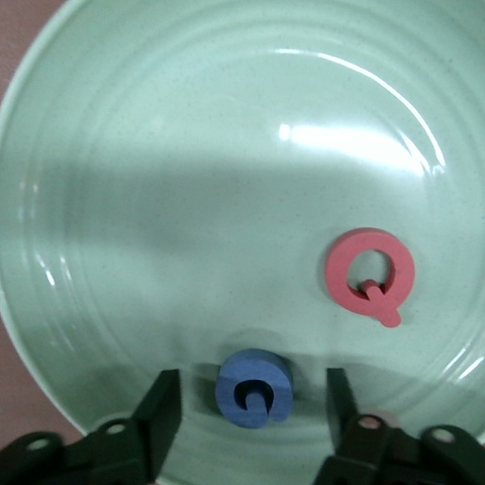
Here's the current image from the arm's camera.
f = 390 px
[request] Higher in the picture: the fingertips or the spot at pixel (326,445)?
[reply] the fingertips
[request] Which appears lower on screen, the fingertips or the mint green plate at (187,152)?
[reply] the fingertips
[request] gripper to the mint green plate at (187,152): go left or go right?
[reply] left
